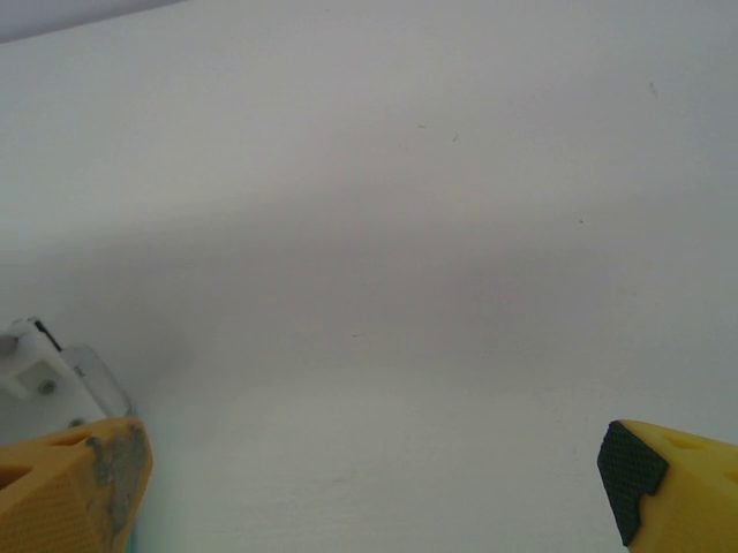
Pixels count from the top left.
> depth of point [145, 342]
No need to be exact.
Approx. 30 centimeters.
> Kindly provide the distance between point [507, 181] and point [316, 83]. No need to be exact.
Approx. 18 centimeters.
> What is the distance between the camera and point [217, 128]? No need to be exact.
Approx. 37 centimeters.
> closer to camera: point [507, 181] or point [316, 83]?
Point [507, 181].
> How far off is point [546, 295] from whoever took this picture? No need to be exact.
Approx. 26 centimeters.
